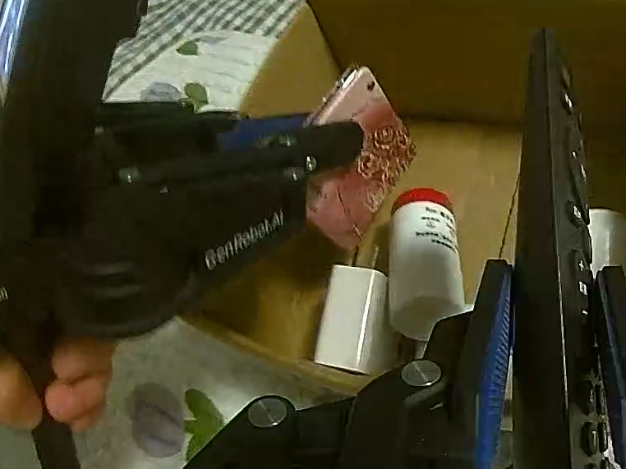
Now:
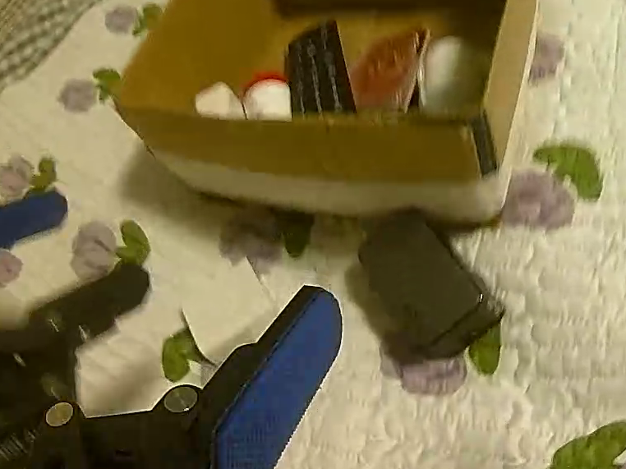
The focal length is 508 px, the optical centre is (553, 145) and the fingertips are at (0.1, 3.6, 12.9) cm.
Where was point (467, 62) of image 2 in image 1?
[623, 245]
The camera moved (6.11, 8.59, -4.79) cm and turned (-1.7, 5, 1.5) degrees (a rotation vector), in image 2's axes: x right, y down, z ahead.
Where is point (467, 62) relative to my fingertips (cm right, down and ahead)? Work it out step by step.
In image 1: (623, 245)
Lens distortion: small
Without the rotation = (623, 245) rotated by (1.7, -5, -1.5) degrees = (580, 227)
Shift in y = 227 - 62 = 165 px
Pixels from centre = 227 - 145 = 82 px
Depth = (focal length * move down - pixels from centre * move ahead) / shift = (508 * 8.59 - 82 * (-4.79)) / 165 = (4363.72 - (-392.78)) / 165 = 4756.5 / 165 = 28.8 cm
Right of the camera: about -5.0 cm
Down from the camera: about -4.8 cm
From the fingertips = (right, down, depth) - fingertips = (-5.0, -4.8, 28.8) - (0.1, 3.6, 12.9) = (-5.1, -8.4, 15.9) cm
Between the fingers? no
